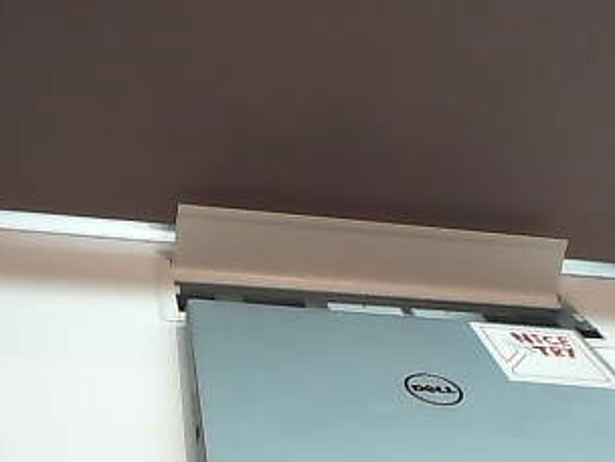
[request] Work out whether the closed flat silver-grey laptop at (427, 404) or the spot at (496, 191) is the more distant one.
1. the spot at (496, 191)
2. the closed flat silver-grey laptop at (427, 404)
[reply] 1
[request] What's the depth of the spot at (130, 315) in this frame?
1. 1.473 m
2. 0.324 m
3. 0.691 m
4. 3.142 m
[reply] 3
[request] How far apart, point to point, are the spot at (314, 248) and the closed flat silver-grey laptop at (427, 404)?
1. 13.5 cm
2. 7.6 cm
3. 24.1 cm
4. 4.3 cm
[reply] 3
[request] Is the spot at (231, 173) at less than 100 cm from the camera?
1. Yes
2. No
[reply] 1
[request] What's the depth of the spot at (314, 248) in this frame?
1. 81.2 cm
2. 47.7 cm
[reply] 1
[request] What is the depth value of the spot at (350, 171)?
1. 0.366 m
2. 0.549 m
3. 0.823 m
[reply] 3
